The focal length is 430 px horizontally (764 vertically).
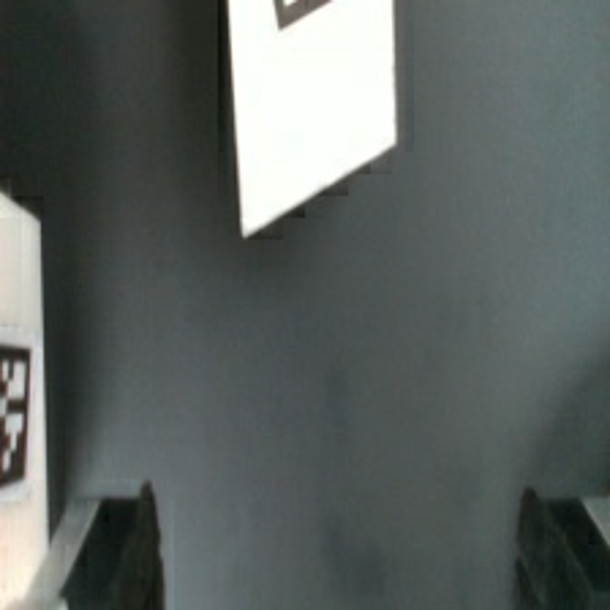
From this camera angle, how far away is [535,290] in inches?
5.28

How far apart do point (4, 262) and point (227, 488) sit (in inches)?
2.70

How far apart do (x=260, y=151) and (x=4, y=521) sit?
0.276 ft

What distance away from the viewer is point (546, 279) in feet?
0.44

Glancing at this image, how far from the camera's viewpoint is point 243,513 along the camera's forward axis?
0.13 metres

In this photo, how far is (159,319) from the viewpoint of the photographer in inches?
5.05

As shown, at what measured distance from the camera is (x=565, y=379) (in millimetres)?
136

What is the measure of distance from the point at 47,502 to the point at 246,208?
0.283 feet

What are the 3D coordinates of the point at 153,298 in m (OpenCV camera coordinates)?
(-0.046, 0.000, 0.128)

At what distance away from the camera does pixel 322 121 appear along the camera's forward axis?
95mm

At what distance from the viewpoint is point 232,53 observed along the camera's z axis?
9.2 cm

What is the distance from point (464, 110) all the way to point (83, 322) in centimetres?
11.8

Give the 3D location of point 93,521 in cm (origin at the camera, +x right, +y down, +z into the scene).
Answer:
(-3.7, 2.1, 7.3)

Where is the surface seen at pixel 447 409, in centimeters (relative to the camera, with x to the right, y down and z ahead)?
(4.3, 1.9, 13.5)

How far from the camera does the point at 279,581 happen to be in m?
0.14

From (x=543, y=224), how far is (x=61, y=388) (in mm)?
148

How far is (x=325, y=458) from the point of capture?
0.438 feet

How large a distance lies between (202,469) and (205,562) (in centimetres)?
1.7
